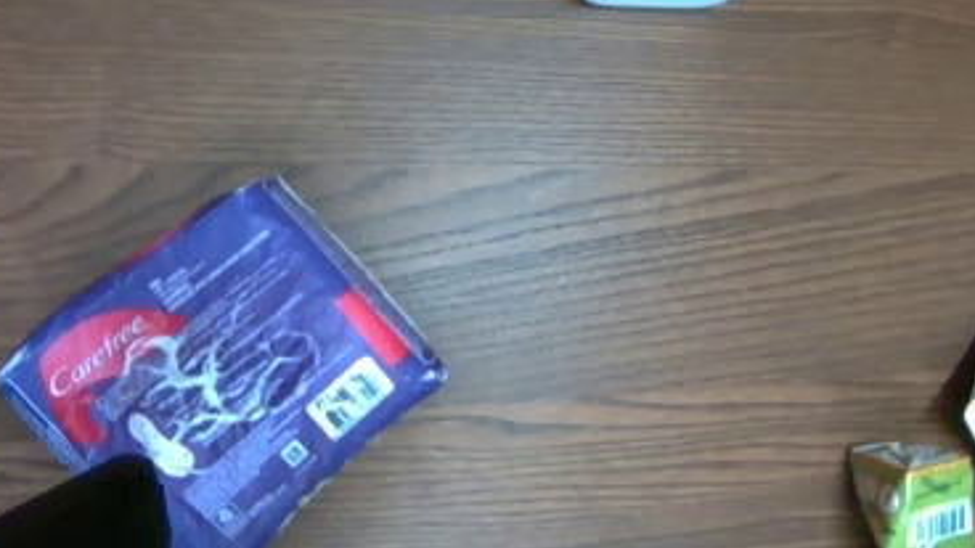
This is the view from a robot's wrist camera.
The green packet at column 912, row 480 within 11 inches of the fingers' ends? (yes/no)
no
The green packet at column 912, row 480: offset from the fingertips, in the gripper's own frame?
right by 6.1 inches, down by 9.7 inches, forward by 10.1 inches
